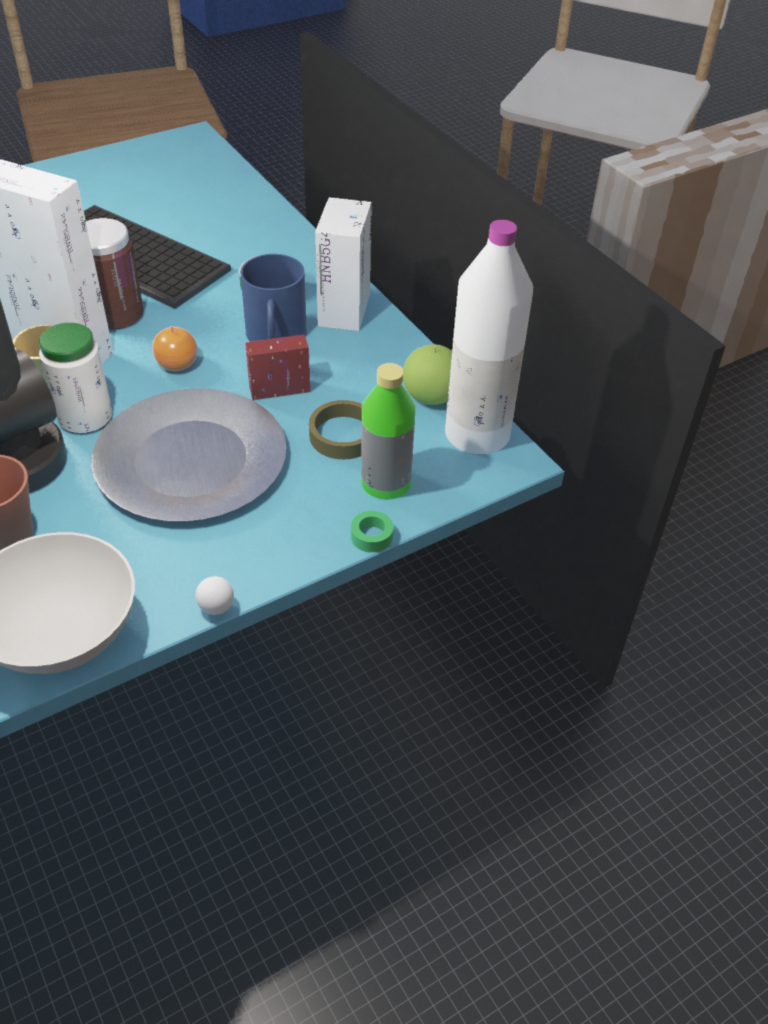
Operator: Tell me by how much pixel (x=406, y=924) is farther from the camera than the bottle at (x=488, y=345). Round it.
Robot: about 0.4 metres
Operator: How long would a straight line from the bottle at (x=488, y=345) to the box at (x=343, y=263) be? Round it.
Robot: about 0.3 metres
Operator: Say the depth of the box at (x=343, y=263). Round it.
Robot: about 1.4 metres
